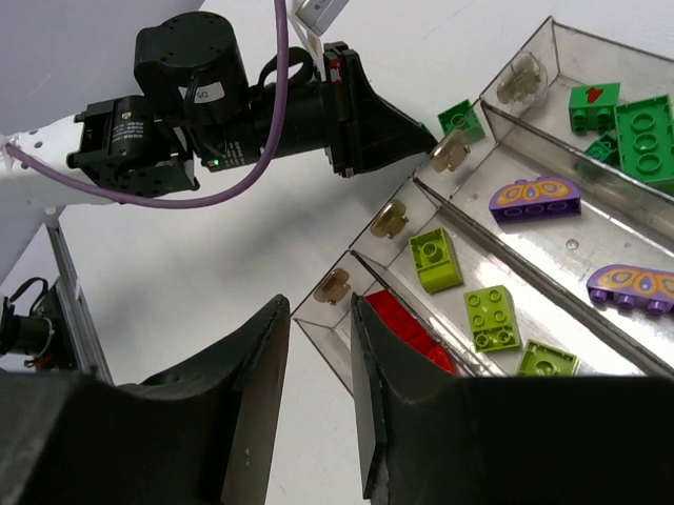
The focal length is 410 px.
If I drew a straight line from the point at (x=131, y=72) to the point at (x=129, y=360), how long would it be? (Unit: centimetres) 57.9
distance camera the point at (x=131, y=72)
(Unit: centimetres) 81.3
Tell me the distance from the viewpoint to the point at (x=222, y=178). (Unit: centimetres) 58.3
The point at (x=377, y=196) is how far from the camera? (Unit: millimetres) 431
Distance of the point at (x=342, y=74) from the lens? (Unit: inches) 12.3
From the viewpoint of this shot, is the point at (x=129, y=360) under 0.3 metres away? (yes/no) no
